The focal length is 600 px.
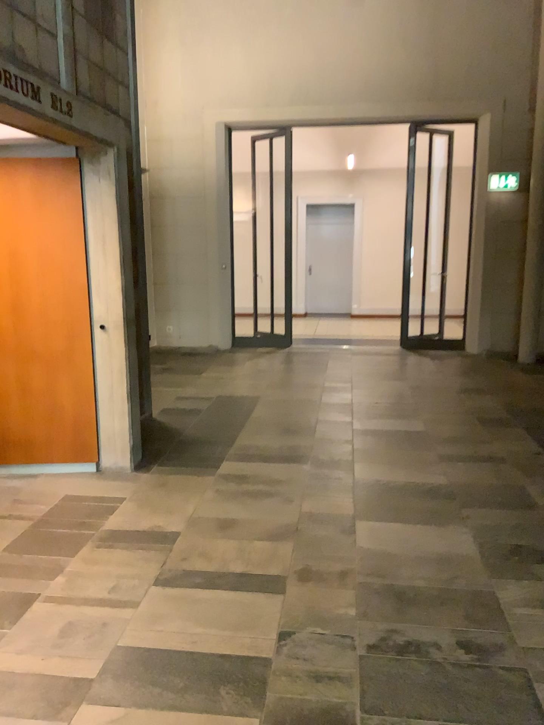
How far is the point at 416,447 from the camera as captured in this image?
435cm

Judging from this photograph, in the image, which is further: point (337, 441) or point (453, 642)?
point (337, 441)

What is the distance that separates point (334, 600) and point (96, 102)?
3.38 m

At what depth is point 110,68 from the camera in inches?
173

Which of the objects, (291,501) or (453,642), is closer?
(453,642)

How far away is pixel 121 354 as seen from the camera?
392cm

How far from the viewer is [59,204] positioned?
3734mm

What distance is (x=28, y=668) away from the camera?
7.04 feet

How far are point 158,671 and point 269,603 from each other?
0.55 metres

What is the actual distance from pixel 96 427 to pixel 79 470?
300mm

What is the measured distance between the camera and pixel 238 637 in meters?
2.29

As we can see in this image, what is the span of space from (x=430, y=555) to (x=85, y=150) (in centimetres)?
297

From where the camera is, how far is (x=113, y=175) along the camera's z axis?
3711mm

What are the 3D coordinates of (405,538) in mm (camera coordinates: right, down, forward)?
(676, 924, 3039)

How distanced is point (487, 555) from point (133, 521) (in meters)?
1.82

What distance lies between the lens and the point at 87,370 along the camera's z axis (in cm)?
394

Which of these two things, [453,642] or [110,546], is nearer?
[453,642]

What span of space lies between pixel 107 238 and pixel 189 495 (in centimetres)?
167

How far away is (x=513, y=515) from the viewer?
328 centimetres

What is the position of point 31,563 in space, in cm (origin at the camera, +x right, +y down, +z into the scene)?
(-113, 99, 285)

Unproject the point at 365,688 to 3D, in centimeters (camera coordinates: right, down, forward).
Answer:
(32, 112, 203)

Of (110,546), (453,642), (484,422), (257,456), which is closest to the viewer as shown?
(453,642)

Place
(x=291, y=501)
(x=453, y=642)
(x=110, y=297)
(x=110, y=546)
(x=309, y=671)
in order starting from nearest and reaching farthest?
(x=309, y=671)
(x=453, y=642)
(x=110, y=546)
(x=291, y=501)
(x=110, y=297)
